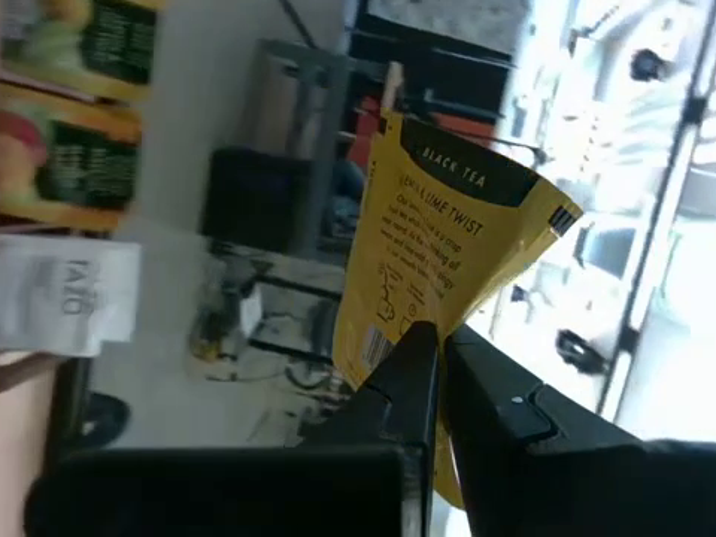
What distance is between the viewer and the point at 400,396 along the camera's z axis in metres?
0.07

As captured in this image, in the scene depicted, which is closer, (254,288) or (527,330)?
(254,288)

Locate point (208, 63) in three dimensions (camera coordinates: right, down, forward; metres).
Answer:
(-0.693, -0.957, 2.317)

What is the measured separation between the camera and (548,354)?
11.584 ft

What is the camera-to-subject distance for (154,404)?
2.62 metres

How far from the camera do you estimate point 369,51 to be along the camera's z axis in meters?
4.01

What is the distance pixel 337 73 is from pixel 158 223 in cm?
140.1

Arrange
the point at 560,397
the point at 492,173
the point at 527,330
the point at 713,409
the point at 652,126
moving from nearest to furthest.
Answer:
the point at 560,397 → the point at 492,173 → the point at 713,409 → the point at 652,126 → the point at 527,330

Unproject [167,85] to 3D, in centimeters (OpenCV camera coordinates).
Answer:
(-77.4, -75.0, 205.0)

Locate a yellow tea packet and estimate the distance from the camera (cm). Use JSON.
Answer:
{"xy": [442, 240], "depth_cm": 10.1}

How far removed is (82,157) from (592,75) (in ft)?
12.49

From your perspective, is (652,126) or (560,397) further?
(652,126)

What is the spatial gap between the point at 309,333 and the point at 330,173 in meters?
1.26

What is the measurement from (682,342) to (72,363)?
316.1 centimetres

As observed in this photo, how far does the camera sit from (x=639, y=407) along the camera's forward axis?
290.2cm

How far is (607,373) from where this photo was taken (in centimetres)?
311.5

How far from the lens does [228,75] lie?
257.0 cm

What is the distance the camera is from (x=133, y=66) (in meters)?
0.29
